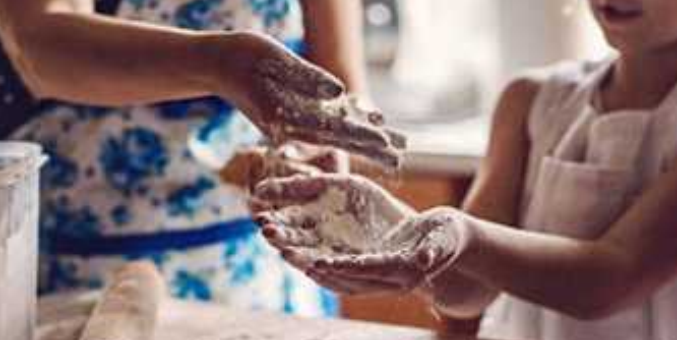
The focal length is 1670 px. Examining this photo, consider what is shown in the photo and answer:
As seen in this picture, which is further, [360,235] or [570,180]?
[570,180]

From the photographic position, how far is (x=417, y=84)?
304 centimetres

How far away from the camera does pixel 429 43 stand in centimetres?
313

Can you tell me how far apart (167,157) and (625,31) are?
456 mm

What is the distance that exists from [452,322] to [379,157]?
59 centimetres

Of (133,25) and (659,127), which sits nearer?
(133,25)

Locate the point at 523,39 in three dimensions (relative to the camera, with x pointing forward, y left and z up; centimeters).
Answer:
(270, -30, 21)

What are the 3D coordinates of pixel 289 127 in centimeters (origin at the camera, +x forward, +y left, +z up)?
(123, 4, 3)

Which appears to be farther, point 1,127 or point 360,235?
point 1,127

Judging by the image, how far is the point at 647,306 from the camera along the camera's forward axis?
5.19 feet

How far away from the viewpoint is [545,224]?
1.60m

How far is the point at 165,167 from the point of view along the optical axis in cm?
164

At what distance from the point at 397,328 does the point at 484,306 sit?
15 cm

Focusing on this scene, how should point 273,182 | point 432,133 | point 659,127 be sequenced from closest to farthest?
point 273,182, point 659,127, point 432,133

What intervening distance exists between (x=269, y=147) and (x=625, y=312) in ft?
1.31

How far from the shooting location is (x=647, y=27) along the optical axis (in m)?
1.58

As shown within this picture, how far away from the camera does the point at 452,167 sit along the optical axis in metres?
2.47

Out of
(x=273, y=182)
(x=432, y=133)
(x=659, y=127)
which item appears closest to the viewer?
(x=273, y=182)

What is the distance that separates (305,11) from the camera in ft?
5.53

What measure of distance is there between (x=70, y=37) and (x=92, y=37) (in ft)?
0.08

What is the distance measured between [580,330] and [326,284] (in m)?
0.48

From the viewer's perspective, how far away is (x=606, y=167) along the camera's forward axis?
1.59m

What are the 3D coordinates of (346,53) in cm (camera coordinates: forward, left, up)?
(167, -1, 12)
